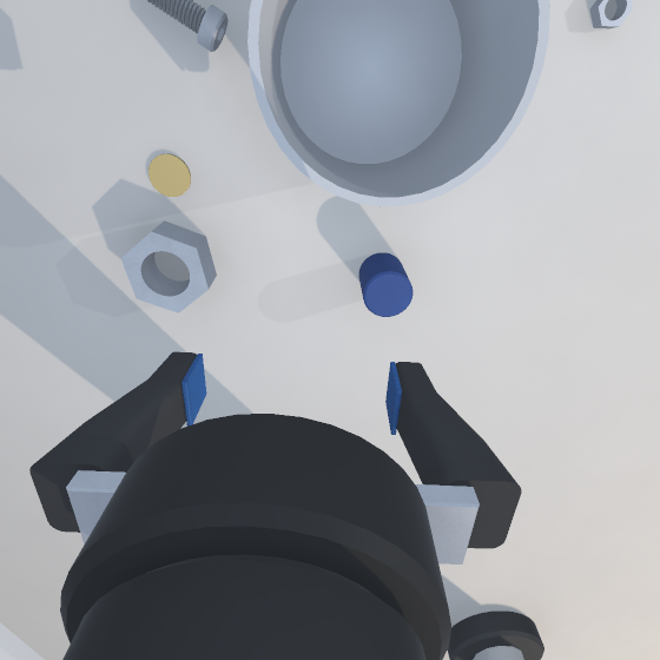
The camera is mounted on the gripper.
**the depth at point [607, 52]? Answer in centimetres. Format: JSON**
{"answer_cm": 19.3}

**the depth at the bolt located at [197, 20]? Answer in centimetres. Format: JSON**
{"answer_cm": 17.5}

**the depth at the coin located at [170, 175]? Answer in centimetres. Format: JSON**
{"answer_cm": 21.3}

**the depth at the cylinder located at [384, 285]? Answer in centimetres. Format: JSON**
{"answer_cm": 21.3}

**the depth at the mug located at [395, 88]? Answer in centimetres. Format: JSON**
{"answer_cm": 19.5}

**the depth at the nut located at [158, 283]? Answer in centimetres. Format: JSON**
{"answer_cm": 23.1}

